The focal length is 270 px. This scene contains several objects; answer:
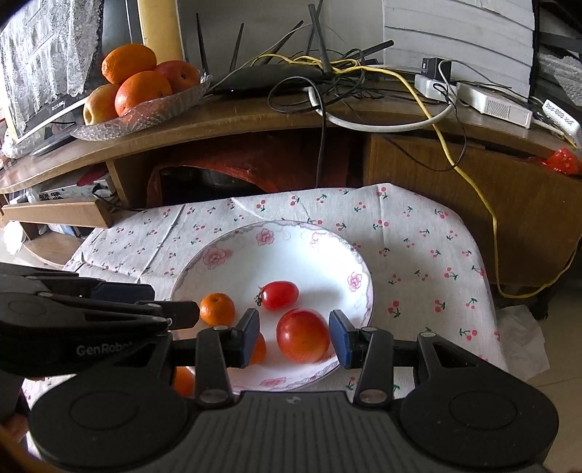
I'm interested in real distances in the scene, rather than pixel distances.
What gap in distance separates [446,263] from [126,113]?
16.61 inches

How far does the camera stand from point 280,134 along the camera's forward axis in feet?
1.418

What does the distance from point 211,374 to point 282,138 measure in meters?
0.427

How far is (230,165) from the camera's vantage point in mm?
392

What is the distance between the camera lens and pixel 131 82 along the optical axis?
257 millimetres

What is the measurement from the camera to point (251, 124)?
0.295 meters

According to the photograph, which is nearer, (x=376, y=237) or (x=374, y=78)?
(x=376, y=237)

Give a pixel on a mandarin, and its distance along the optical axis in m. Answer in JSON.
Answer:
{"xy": [217, 308], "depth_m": 0.227}

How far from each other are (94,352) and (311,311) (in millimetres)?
149

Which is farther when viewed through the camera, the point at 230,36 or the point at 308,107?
the point at 230,36

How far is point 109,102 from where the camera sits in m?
0.284

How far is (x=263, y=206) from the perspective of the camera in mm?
359

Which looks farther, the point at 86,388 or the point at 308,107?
the point at 308,107

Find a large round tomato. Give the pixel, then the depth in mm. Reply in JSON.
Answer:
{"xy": [303, 336], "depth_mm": 186}

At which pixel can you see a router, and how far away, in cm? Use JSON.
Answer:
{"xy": [269, 78], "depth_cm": 36.7}

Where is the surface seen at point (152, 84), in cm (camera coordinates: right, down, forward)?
(-18.4, -22.0, 26.9)

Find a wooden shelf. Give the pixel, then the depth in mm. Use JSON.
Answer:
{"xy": [236, 113], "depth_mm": 303}

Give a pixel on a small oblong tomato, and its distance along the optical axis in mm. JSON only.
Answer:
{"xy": [279, 295], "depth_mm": 234}

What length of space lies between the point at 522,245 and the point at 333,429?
1.488 ft

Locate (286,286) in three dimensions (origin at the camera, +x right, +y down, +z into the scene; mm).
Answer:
(-5, 29, 237)

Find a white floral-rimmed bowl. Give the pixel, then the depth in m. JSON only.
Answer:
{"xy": [218, 255], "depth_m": 0.282}

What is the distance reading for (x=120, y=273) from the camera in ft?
1.024

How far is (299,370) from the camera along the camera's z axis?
194 millimetres
